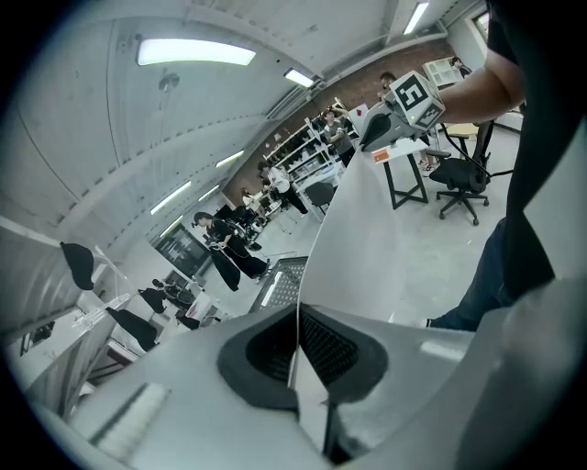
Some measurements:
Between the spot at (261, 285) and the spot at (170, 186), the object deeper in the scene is the spot at (170, 186).
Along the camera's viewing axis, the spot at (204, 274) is 5.00 m out.
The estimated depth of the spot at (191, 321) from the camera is 1.01 m.
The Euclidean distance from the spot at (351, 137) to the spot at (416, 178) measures 2.62 m.
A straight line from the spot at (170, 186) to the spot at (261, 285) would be 3.47 m long.
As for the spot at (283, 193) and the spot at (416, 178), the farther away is the spot at (283, 193).
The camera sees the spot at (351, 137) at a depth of 3.05 m.
